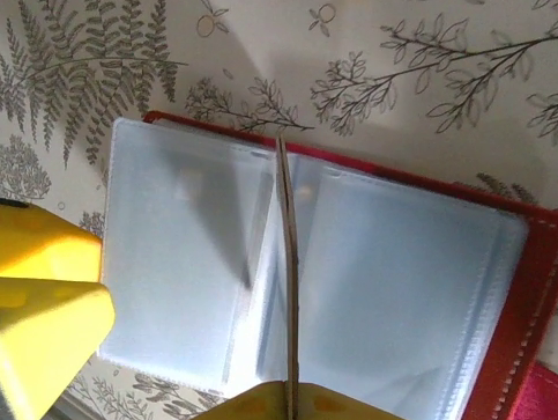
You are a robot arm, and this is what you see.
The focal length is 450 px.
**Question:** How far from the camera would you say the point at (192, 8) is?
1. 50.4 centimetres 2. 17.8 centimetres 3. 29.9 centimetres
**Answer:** 2

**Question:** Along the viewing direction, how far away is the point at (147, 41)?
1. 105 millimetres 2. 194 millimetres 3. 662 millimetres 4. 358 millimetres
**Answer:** 2

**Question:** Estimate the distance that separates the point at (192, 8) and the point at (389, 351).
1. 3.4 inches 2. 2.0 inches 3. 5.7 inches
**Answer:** 3

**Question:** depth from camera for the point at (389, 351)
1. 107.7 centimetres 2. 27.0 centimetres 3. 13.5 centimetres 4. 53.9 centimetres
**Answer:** 3

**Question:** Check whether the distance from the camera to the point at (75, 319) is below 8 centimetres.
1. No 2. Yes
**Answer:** 1

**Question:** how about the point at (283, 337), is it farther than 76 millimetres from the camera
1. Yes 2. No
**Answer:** 1

